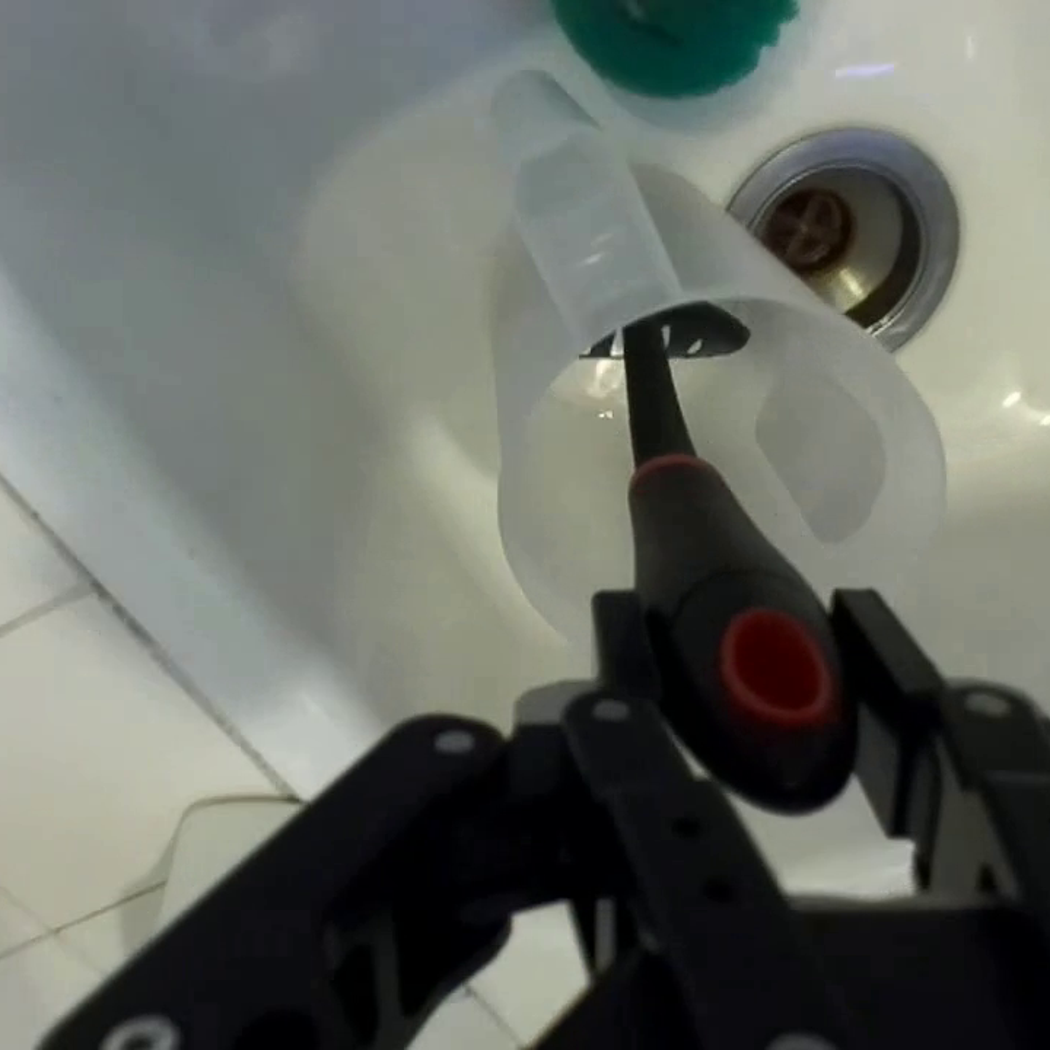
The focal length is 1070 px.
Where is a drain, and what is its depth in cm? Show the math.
Location: (845, 201)
Edge pixels: (786, 148), (945, 289)
Size in the image = √((945 - 786)² + (289 - 148)²) = 213 px
True size ≈ 9.7 cm
Depth = focal length · true size / size in the image = 1070 · 9.7 / 213 = 48.7 cm
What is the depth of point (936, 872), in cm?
12.4
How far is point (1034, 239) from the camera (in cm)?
47.1
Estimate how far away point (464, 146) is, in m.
0.441
